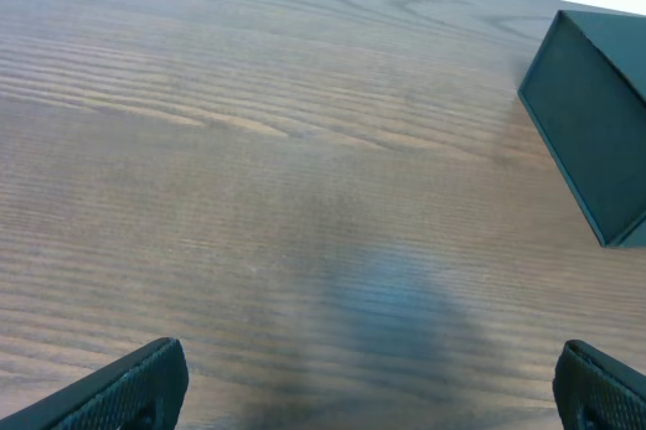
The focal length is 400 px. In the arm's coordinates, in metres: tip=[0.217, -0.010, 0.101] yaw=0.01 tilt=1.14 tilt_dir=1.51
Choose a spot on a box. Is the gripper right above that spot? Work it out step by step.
Box: pixel (641, 88)
Going straight down, the gripper lands: below the image
Gap right in the image ≈ 0.177 m
Gap up in the image ≈ 0.187 m
Image right, in the arm's axes = (cos(yaw), sin(yaw)) = (cos(0.01), sin(0.01)) = (1.000, 0.010)
Image up, in the arm's axes = (-sin(yaw), cos(yaw)) = (-0.010, 1.000)
Move = gap right × image right + gap up × image up = 0.177 × (1.000, 0.010) + 0.187 × (-0.010, 1.000) = (0.175, 0.189) m
Target = tip + move = (0.217, -0.010) + (0.175, 0.189) = (0.392, 0.179) m
Length of the move = √(0.175² + 0.189²) = 0.258 m
Lined up (within 0.02 m)? 0.258 ≥ 0.02, so no
